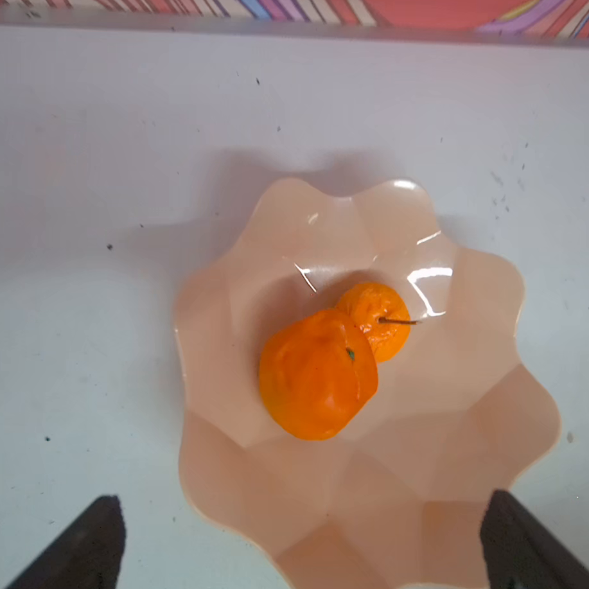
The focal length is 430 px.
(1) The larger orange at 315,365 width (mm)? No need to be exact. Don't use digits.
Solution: seventy-two millimetres
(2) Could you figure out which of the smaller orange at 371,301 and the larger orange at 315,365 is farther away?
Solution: the smaller orange
